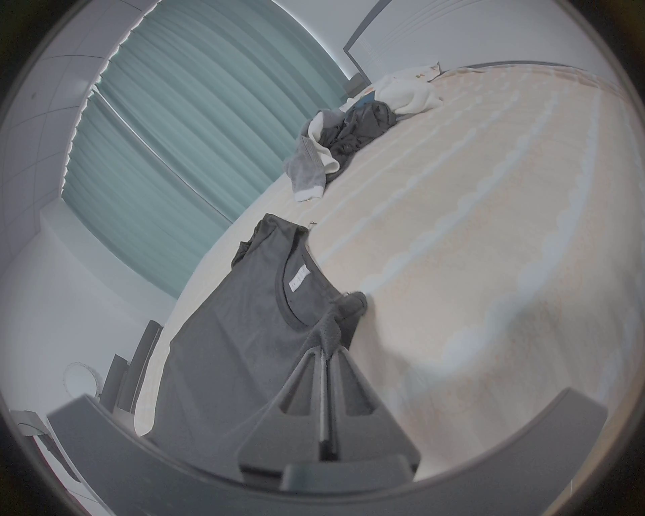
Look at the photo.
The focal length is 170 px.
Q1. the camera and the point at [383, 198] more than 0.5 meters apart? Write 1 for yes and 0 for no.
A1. 0

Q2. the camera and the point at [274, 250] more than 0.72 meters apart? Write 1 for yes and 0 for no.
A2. 0

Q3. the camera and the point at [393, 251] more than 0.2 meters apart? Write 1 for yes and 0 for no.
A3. 0

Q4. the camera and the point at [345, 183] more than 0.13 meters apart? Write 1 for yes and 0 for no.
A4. 1

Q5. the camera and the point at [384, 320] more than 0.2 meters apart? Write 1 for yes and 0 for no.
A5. 0

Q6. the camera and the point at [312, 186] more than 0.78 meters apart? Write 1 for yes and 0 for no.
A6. 0

